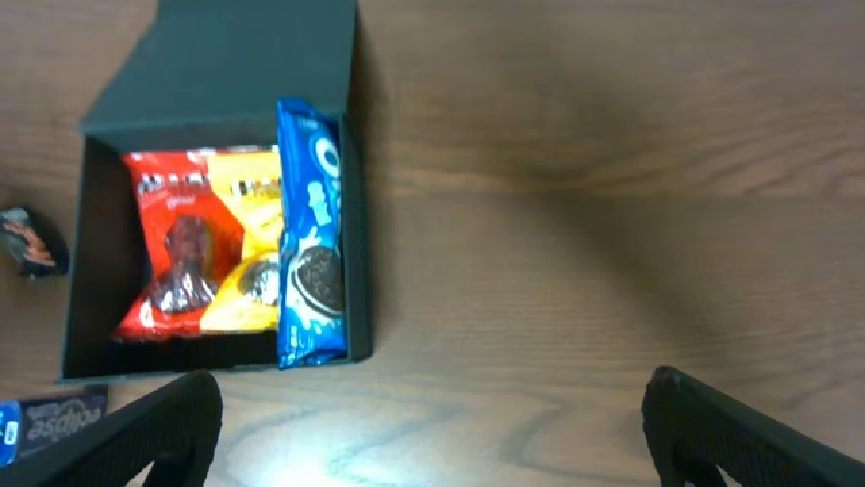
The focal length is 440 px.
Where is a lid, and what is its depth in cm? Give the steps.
Position in the image: (230, 54)
Opposite edges: (120, 69), (352, 46)
Apparent size = sqrt((352 - 120)^2 + (69 - 46)^2) = 233 px
Physical size ≈ 19.6 cm
Distance from the camera = focal length * physical size / apparent size = 440 * 19.6 / 233 = 37.0 cm
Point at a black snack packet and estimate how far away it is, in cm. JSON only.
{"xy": [31, 241], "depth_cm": 36.6}
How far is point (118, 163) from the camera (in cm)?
35.0
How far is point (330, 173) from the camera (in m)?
0.305
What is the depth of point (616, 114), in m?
0.406
